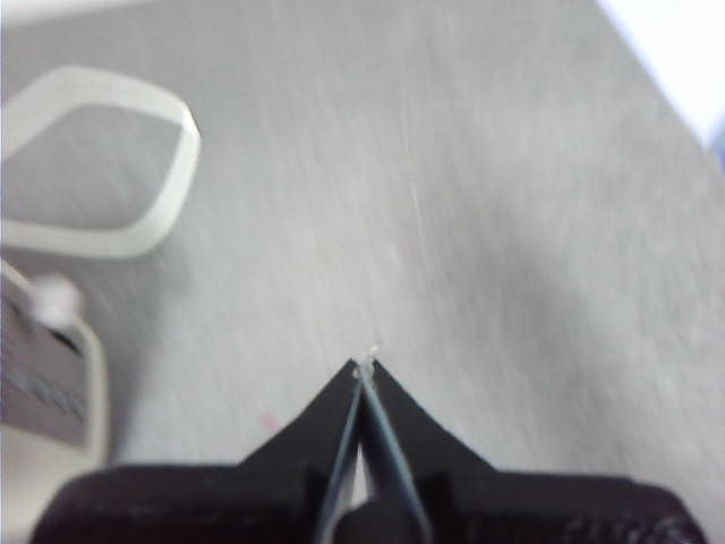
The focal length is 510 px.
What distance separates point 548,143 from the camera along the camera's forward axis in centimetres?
51.1

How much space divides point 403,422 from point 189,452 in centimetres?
33.1

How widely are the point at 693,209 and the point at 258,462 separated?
517mm

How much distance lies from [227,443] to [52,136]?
0.357 m

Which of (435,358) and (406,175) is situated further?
(406,175)

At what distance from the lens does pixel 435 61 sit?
559 millimetres

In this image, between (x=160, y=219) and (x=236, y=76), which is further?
(x=236, y=76)

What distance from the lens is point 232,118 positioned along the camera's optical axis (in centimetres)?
52.1

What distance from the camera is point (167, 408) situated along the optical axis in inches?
15.37

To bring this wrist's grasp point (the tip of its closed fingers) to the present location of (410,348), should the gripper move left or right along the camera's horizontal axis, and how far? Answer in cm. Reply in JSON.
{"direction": "right", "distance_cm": 3.2}

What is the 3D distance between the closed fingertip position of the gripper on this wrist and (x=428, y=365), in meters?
0.283

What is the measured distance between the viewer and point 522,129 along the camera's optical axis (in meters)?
0.519

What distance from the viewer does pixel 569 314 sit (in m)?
0.429

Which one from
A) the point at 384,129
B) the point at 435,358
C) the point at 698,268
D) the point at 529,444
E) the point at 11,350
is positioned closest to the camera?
the point at 11,350

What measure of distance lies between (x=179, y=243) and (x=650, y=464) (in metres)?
0.418

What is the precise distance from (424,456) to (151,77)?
57.0 cm

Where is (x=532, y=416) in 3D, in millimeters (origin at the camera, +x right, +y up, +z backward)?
(123, -112, -392)

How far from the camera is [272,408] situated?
392 millimetres

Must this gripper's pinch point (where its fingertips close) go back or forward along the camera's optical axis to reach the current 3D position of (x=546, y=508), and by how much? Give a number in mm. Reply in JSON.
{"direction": "back", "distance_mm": 80}

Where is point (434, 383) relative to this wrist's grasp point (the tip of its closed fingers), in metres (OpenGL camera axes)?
(0.050, -0.063, -0.269)

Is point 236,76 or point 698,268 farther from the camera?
point 236,76

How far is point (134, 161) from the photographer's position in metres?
0.496

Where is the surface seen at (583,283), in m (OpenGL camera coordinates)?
(0.183, -0.012, -0.442)

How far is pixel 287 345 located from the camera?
415 millimetres

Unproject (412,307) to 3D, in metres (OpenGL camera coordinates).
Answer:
(0.035, -0.032, -0.431)

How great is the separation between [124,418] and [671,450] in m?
0.410

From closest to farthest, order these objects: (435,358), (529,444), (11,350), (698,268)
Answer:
(11,350) < (529,444) < (435,358) < (698,268)
